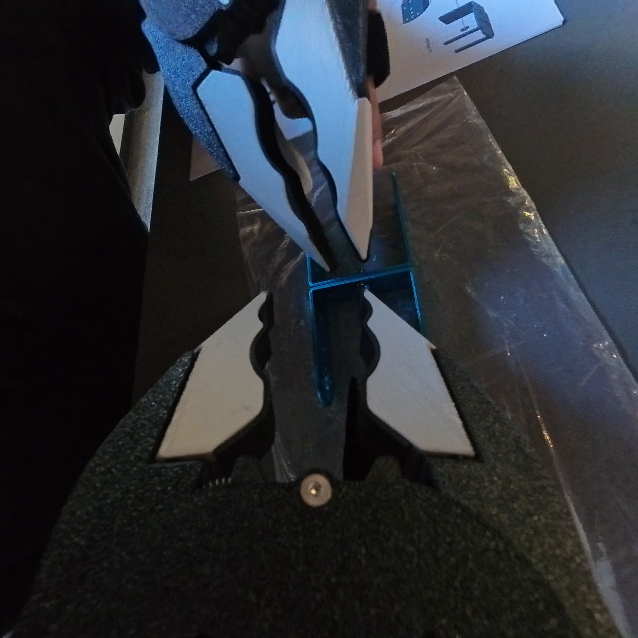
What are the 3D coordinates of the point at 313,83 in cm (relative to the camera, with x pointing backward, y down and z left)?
(-10.5, -9.2, 0.2)

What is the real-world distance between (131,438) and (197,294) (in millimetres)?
166

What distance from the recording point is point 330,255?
144 millimetres

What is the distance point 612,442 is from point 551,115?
0.172m

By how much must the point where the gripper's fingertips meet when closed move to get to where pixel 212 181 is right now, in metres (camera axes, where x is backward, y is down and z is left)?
(-0.088, -0.108, 0.095)

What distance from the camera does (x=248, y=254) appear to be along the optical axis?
0.676ft

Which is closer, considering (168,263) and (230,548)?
(230,548)

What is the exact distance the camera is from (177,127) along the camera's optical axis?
278 millimetres

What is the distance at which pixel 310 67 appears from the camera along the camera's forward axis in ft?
0.337

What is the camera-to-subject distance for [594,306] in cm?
12.5

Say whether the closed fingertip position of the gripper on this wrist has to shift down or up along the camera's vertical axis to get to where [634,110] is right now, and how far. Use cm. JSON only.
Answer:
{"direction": "up", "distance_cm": 9.2}

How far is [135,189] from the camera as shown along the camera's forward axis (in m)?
1.603

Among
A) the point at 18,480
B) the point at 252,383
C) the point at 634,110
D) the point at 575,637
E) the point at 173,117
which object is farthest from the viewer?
the point at 173,117

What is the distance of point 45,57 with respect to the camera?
19.9cm

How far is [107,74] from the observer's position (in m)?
0.254

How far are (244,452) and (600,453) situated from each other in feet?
0.476

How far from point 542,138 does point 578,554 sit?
0.194 meters

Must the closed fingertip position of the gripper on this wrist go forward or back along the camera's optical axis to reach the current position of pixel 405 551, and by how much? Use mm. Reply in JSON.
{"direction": "back", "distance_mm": 109}

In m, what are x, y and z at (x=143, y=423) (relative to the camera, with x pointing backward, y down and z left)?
(-0.068, 0.027, 0.045)

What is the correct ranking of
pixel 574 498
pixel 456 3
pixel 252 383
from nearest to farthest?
pixel 252 383 → pixel 574 498 → pixel 456 3

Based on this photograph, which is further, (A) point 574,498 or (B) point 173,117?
(B) point 173,117

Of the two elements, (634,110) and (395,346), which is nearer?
(395,346)

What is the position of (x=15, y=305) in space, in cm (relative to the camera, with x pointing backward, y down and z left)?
(-17.1, -0.8, 19.4)

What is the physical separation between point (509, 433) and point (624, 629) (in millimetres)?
113

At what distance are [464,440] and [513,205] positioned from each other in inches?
5.65

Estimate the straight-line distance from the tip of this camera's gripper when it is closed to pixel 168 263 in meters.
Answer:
0.159

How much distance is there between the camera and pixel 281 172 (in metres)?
0.124
